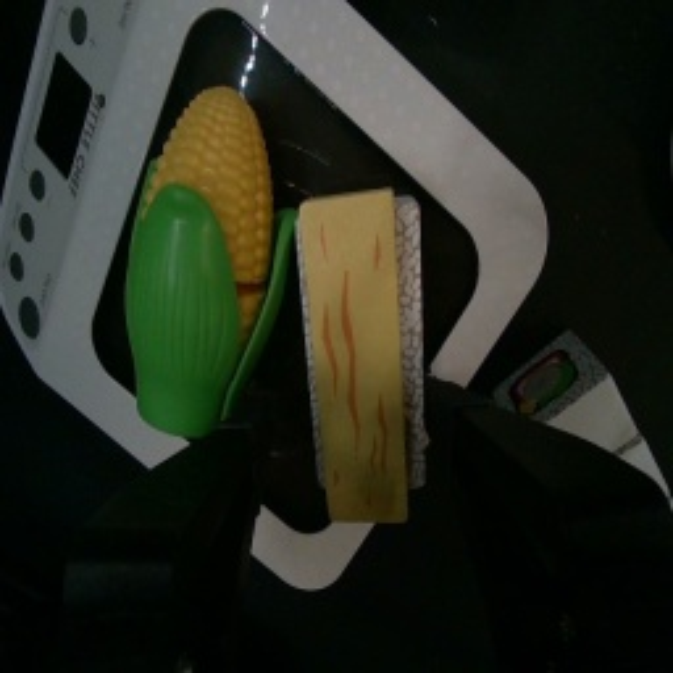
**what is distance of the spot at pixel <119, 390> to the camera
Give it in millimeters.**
155

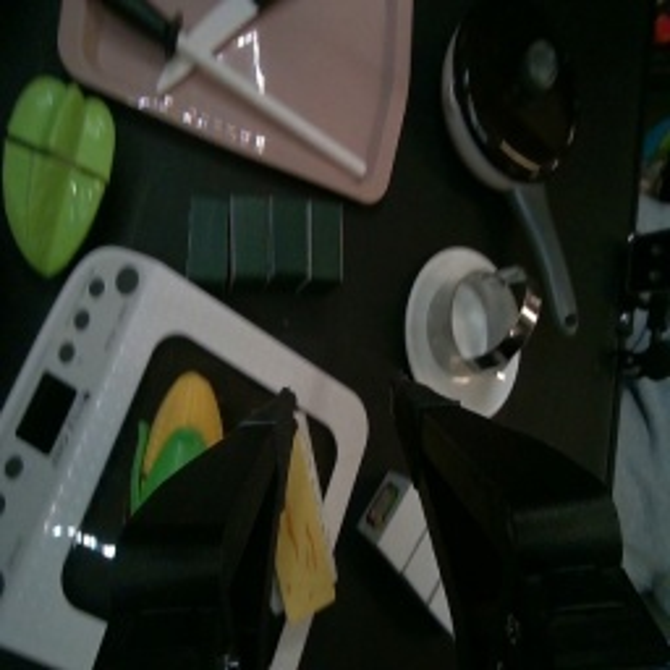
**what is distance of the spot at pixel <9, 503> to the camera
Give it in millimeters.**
182

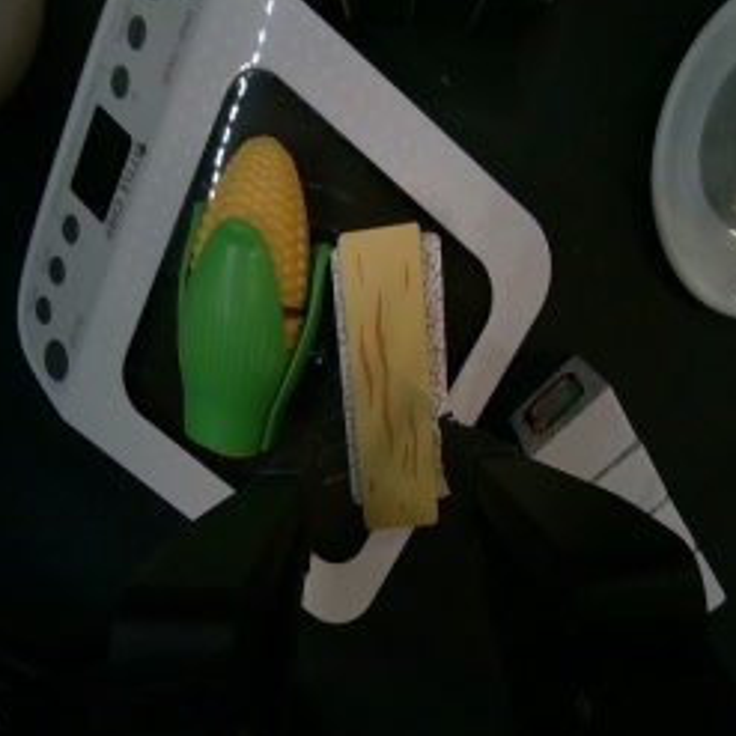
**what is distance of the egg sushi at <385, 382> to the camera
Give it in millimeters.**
136

